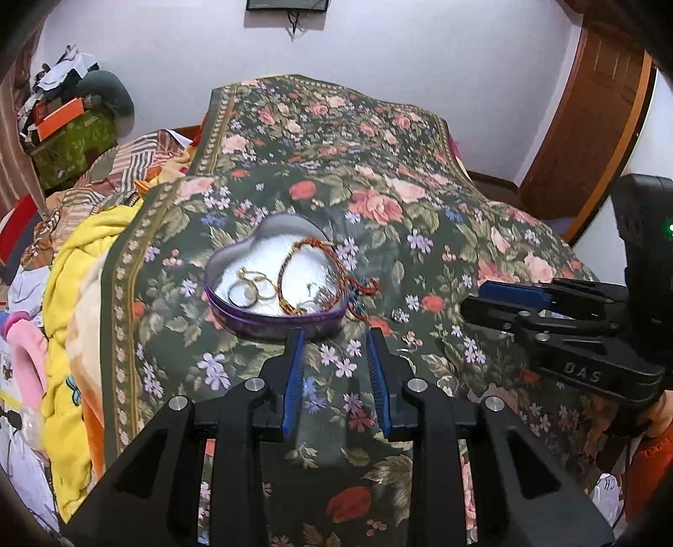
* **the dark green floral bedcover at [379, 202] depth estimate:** 0.266 metres
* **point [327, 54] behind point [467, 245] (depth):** 0.760 metres
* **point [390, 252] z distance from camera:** 0.234 metres
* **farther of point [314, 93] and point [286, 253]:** point [314, 93]
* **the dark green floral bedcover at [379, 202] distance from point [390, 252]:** 0.064 metres
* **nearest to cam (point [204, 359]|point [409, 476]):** point [409, 476]
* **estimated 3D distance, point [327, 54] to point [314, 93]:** 0.748 metres
